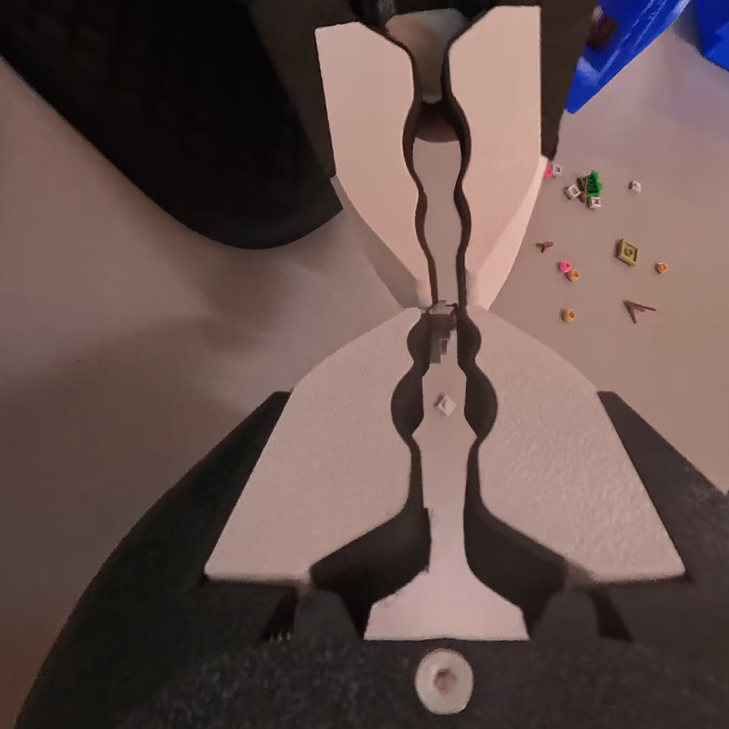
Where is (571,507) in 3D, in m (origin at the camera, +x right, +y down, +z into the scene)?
(0.032, 0.021, 0.069)

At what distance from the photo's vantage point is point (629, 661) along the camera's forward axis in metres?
0.05

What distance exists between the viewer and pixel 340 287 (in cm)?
25.4

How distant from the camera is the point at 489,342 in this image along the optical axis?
0.351 feet

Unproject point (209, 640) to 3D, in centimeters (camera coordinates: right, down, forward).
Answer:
(-1.7, 3.2, 6.2)

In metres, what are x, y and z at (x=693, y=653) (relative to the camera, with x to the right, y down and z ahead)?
(0.038, 0.033, 0.051)

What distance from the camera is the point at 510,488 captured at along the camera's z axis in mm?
73

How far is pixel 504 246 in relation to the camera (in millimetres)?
138

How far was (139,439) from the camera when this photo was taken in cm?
21.4

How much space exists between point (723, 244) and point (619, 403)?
39.1 centimetres

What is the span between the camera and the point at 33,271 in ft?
0.72

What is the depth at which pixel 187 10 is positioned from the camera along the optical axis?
249mm

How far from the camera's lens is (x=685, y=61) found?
41.1cm

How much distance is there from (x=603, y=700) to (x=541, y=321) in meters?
0.26
